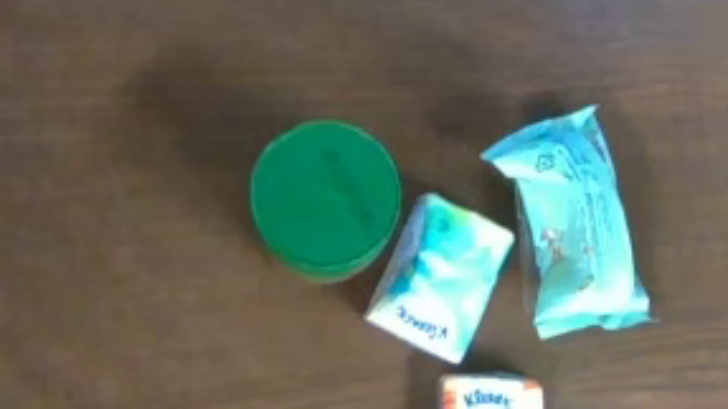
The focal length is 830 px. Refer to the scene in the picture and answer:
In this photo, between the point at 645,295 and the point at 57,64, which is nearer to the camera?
the point at 645,295

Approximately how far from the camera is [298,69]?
1.523ft

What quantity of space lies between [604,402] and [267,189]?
0.221 meters

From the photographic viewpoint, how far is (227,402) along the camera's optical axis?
43.2 cm

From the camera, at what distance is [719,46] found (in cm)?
48.1

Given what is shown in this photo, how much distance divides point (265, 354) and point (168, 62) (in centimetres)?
16.4

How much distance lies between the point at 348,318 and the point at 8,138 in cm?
19.6

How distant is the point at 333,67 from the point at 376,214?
0.129 metres

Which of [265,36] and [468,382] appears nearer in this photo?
[468,382]

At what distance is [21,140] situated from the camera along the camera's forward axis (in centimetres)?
45.0

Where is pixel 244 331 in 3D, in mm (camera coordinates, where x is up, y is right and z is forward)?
(-66, -60, 438)

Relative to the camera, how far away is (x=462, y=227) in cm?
42.0

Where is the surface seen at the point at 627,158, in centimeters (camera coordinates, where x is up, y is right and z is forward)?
(2.7, 15.4, 46.6)

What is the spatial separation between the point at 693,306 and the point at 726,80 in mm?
141

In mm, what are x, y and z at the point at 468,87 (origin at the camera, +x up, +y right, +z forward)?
(66, 60, 468)

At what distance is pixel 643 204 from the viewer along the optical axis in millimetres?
462

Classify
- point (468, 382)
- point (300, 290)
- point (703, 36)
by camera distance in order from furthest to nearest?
point (703, 36), point (300, 290), point (468, 382)

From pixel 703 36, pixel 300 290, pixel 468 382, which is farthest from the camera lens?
pixel 703 36

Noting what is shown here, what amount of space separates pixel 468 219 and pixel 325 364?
0.349 feet

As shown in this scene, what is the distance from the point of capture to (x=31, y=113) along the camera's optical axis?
45.3cm

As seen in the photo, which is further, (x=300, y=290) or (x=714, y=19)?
(x=714, y=19)

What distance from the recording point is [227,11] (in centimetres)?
46.8

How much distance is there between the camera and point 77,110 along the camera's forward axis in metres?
0.454
